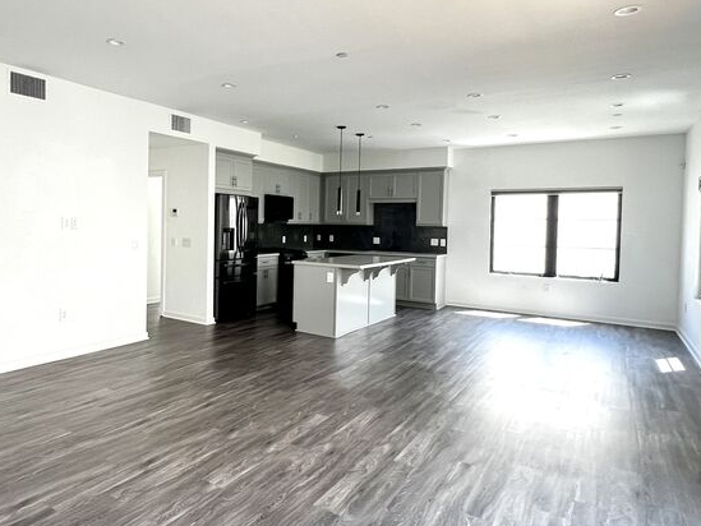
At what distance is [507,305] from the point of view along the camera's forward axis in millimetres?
9257

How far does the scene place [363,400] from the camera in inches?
168

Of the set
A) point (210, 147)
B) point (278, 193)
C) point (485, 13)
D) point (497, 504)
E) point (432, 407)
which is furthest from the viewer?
point (278, 193)

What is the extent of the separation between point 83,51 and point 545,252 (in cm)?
763

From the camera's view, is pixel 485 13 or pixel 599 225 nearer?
pixel 485 13

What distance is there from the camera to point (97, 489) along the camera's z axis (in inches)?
98.5

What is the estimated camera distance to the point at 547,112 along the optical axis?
6.47 metres

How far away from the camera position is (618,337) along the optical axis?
7561 millimetres

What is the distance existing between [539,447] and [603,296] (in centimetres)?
559

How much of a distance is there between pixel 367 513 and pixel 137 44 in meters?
3.50

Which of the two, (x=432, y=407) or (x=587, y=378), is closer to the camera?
(x=432, y=407)

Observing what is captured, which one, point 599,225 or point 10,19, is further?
point 599,225

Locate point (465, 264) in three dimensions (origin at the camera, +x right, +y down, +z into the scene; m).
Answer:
(1.87, 0.00, 9.45)

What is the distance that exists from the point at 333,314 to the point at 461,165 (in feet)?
14.0

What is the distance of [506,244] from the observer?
30.4 feet

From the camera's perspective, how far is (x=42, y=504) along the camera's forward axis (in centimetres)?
231

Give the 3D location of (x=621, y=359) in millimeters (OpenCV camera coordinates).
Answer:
(2853, 1035, 6345)

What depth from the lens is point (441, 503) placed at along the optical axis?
110 inches

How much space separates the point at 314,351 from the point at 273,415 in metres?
1.98

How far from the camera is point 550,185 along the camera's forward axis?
8783mm

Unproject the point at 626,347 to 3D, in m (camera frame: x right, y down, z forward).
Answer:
(3.18, 0.99, 6.95)

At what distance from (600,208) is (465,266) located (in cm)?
217

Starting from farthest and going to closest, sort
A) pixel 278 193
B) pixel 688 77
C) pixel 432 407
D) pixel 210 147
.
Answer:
pixel 278 193, pixel 210 147, pixel 688 77, pixel 432 407
